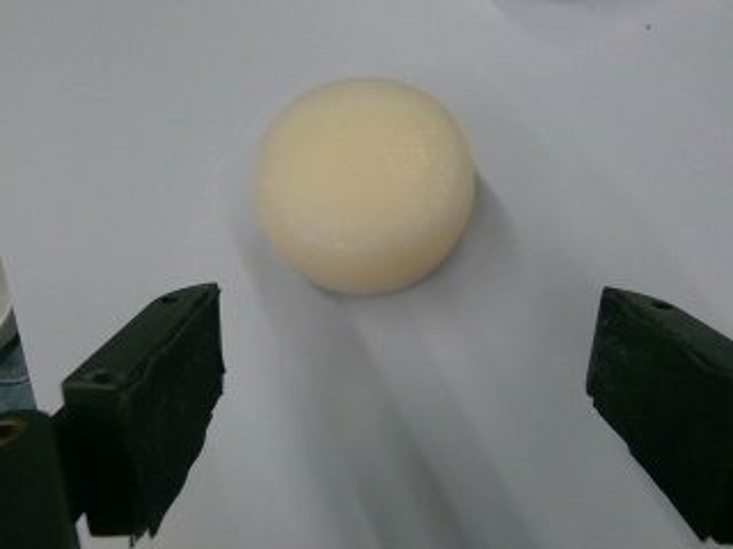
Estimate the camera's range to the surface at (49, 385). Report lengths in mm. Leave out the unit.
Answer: 160
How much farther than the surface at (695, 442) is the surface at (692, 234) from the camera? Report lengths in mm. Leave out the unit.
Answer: 92
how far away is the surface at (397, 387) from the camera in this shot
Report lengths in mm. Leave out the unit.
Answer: 152
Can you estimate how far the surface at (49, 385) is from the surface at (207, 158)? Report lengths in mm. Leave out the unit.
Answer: 95
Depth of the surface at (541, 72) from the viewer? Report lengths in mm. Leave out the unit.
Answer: 191
